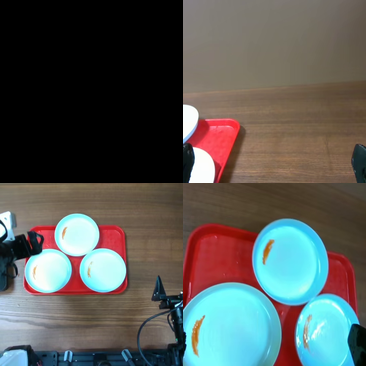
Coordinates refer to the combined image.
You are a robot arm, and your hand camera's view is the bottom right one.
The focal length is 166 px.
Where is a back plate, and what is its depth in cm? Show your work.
Location: (290, 260)
Edges: (290, 219), (290, 305)
Size in the image = 305 - 219 = 86 px
Actual size ≈ 18.1 cm
Depth = focal length · actual size / size in the image = 166 · 18.1 / 86 = 34.9 cm
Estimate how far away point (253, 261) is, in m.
0.313
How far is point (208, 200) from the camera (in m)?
0.335
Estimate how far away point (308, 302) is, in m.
0.357
